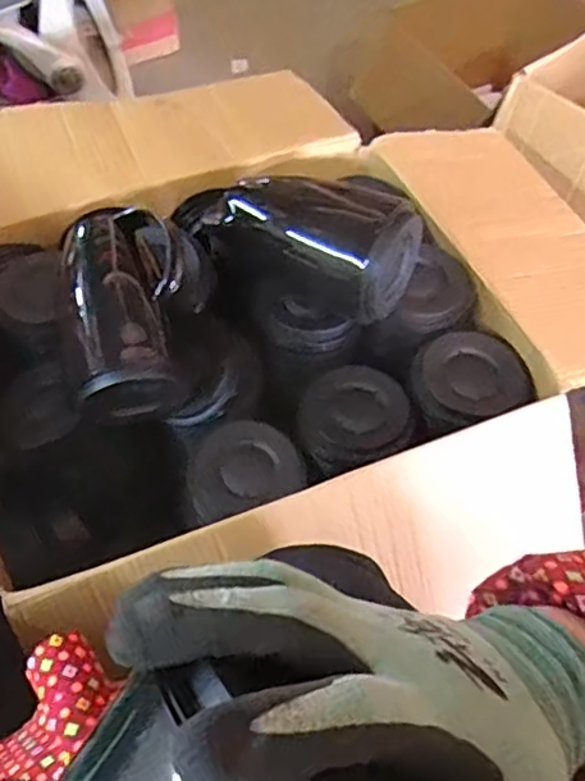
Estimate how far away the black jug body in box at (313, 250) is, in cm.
78.4
